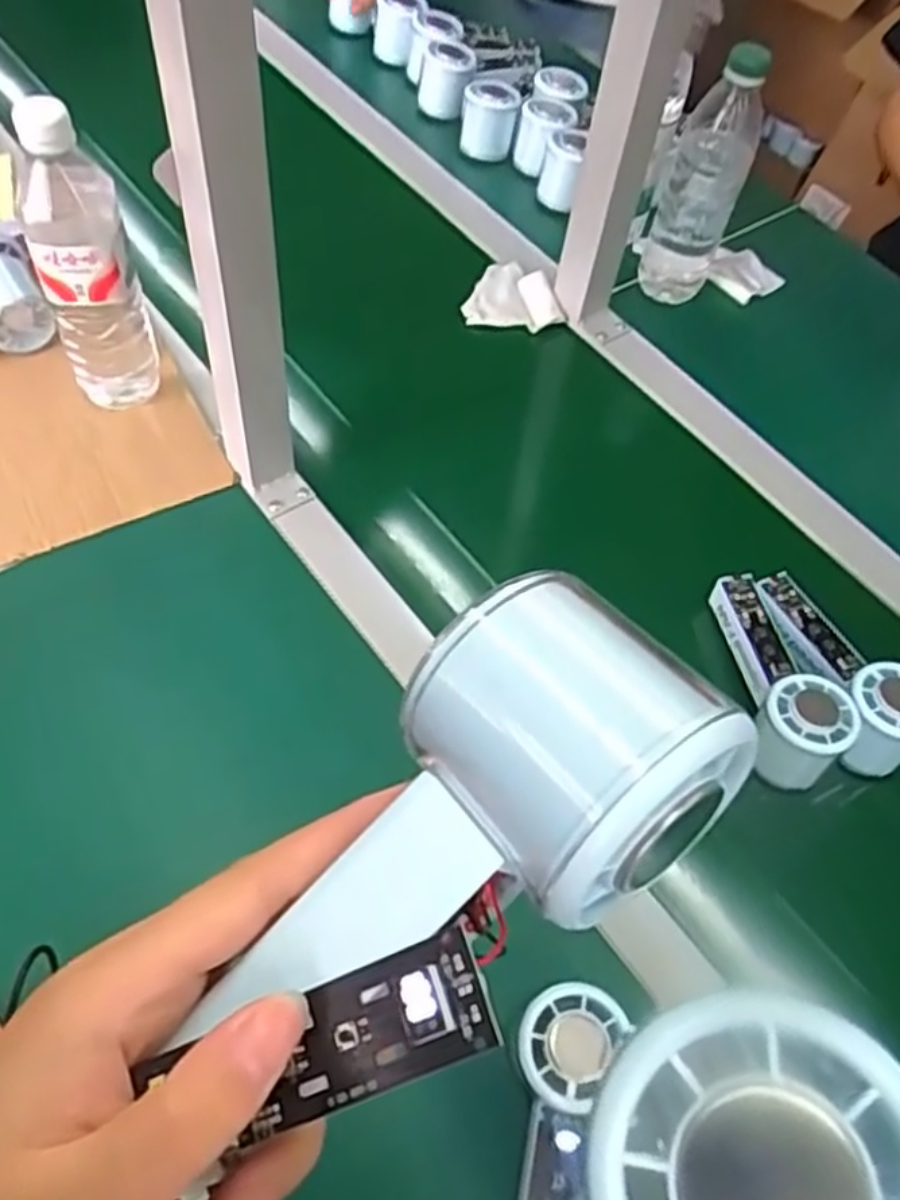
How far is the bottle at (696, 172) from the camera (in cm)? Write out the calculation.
Edges: (759, 43), (654, 300)
Physical span ≈ 23.2 cm
Span in pixels = √((759 − 654)² + (300 − 43)²) = 278 px
Focal length ≈ 910 px
Distance from the camera = focal length × physical span / span in pixels = 910 × 23.2 / 278 = 75.9 cm
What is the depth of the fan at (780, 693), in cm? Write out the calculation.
Edges: (749, 573), (809, 788)
Physical span ≈ 14.9 cm
Span in pixels = √((809 − 749)² + (788 − 573)²) = 223 px
Distance from the camera = focal length × physical span / span in pixels = 910 × 14.9 / 223 = 60.8 cm
